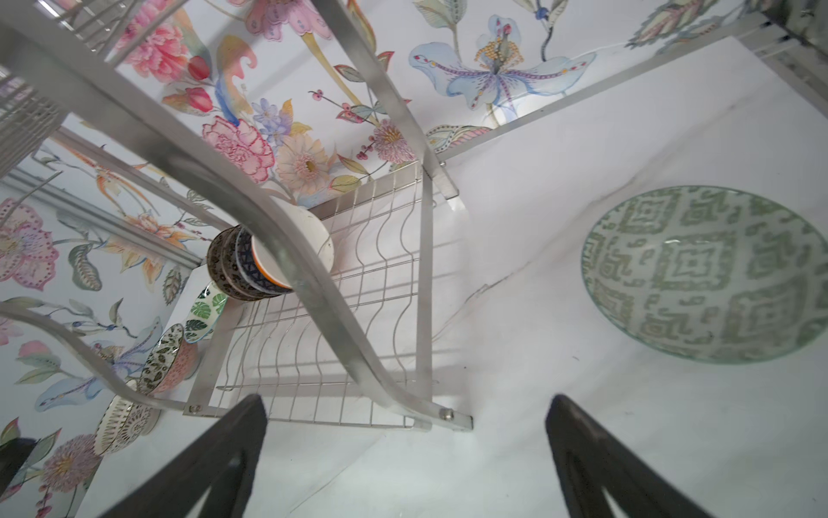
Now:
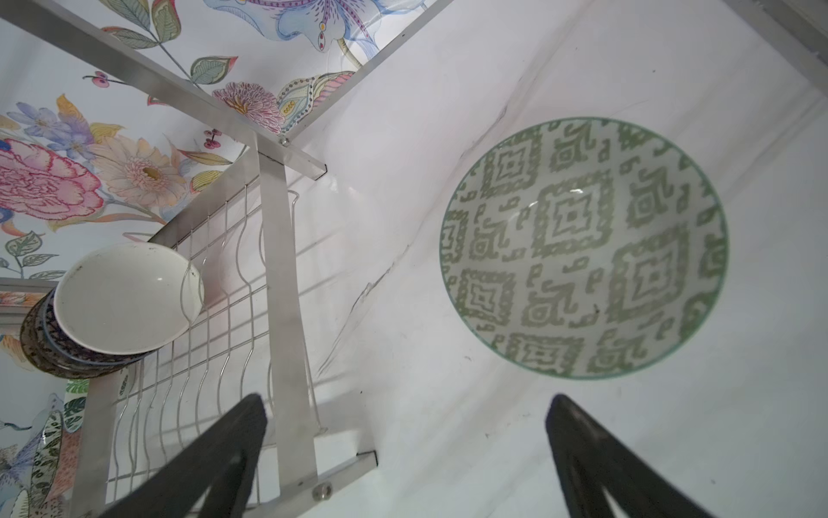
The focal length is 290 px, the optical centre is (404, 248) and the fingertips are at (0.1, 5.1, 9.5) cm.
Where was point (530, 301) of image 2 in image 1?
[646, 319]
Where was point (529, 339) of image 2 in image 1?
[650, 339]
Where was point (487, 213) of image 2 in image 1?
[617, 245]
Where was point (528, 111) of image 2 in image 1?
[658, 181]
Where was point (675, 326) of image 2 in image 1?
[791, 340]
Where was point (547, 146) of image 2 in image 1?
[683, 204]
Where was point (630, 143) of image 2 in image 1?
[759, 211]
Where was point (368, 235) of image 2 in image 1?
[489, 249]
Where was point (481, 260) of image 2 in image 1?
[607, 279]
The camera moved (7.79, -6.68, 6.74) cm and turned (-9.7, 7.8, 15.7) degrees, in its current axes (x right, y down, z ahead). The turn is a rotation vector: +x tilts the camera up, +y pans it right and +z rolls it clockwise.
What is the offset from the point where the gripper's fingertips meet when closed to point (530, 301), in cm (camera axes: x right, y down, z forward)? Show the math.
Same point in image 1: (646, 319)
Lens distortion: small
Without the rotation = (646, 319) rotated by (9.7, -7.8, -15.7) degrees = (587, 209)
Parallax in y = 209 − 301 = -92 px
Pixels from centre = 209 − 248 = -39 px
Depth = (focal length × move down − pixels from centre × move ahead) ÷ parallax = (290 × (-6.68) − (-39) × 6.74) ÷ (-92) = (-1937.2 − (-262.86)) ÷ (-92) = -1674.34 ÷ (-92) = 18.2 cm
Right of the camera ≈ 8.0 cm
Down from the camera ≈ 3.1 cm
Offset = (right, down, depth) − fingertips = (8.0, 3.1, 18.2) − (0.1, 5.1, 9.5) = (7.9, -2.0, 8.7) cm
Would the fingertips close on that exact spot? no
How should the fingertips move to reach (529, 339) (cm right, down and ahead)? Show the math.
Same point in image 1: (650, 339)
Lens distortion: small
Without the rotation = (650, 339) rotated by (9.7, -7.8, -15.7) degrees = (593, 226)
Parallax in y = 226 − 339 = -113 px
Pixels from centre = 226 − 248 = -22 px
Depth = (focal length × move down − pixels from centre × move ahead) ÷ parallax = (290 × (-6.68) − (-22) × 6.74) ÷ (-113) = (-1937.2 − (-148.28)) ÷ (-113) = -1788.92 ÷ (-113) = 15.8 cm
Right of the camera ≈ 6.9 cm
Down from the camera ≈ 4.6 cm
Offset = (right, down, depth) − fingertips = (6.9, 4.6, 15.8) − (0.1, 5.1, 9.5) = (6.8, -0.5, 6.3) cm
Would the fingertips close on that exact spot? no
